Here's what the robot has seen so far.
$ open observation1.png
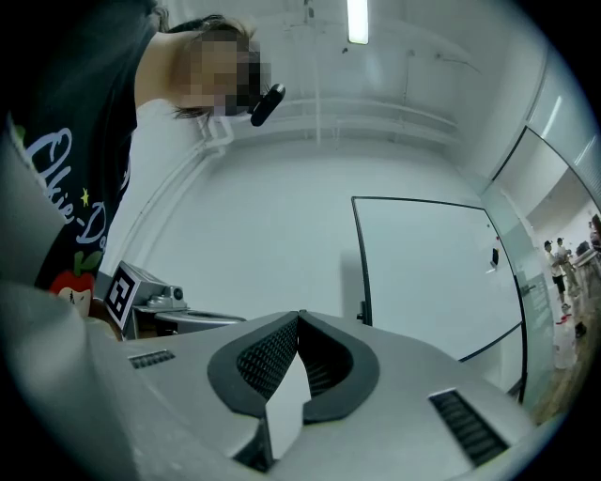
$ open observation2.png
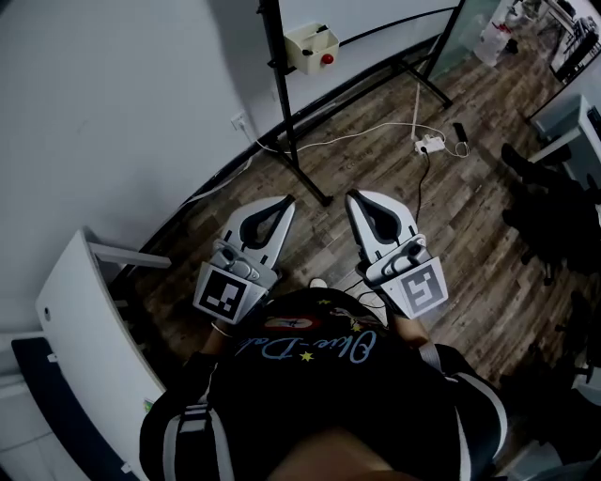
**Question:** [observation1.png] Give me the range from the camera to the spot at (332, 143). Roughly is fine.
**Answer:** About 126 centimetres.

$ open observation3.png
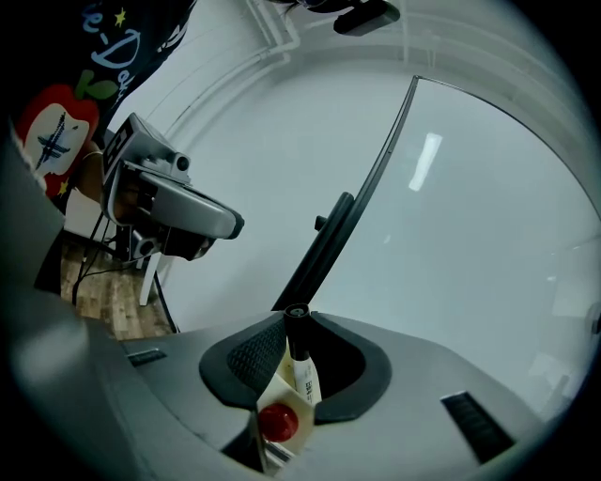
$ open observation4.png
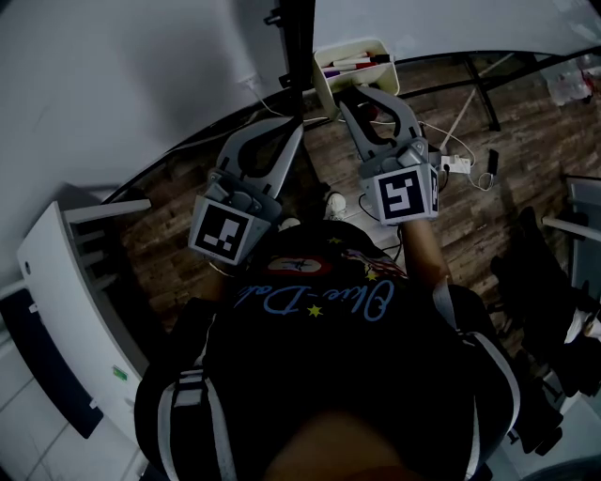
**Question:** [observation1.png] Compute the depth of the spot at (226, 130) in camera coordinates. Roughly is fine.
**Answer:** About 97 centimetres.

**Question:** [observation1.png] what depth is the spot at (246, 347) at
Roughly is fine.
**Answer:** About 6 centimetres.

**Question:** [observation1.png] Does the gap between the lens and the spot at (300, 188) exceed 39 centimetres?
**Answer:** Yes.

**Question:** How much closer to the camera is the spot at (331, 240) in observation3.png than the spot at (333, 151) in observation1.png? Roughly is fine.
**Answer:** 99 centimetres.

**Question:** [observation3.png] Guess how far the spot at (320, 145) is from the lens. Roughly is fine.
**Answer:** About 49 centimetres.

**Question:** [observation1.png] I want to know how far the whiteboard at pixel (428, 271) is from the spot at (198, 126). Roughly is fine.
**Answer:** About 187 centimetres.

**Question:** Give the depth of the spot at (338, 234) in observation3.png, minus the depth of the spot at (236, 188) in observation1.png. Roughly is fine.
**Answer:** -84 centimetres.

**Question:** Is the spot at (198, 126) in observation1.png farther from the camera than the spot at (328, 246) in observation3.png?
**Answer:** Yes.

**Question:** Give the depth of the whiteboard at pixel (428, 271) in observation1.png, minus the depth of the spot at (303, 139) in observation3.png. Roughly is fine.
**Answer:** -10 centimetres.

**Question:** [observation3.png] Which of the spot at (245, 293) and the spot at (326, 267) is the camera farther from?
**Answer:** The spot at (245, 293).

